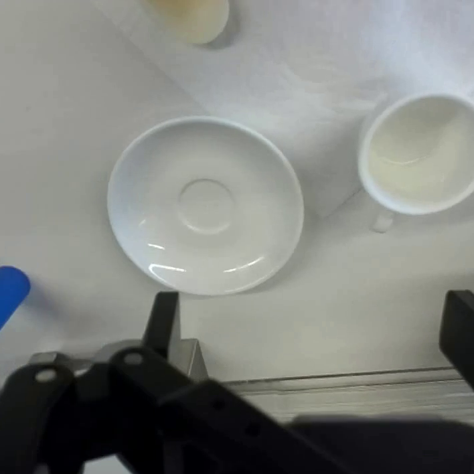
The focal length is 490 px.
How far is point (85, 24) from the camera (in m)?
0.270
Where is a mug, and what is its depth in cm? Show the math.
Location: (427, 154)
Endpoints: (414, 98), (438, 211)
Span in the image = √((438 − 414)² + (211 − 98)²) = 116 px
Physical span ≈ 6.9 cm
Distance from the camera = focal length × physical span / span in the image = 490 × 6.9 / 116 = 29.1 cm
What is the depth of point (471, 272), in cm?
33.0
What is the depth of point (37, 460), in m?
0.084
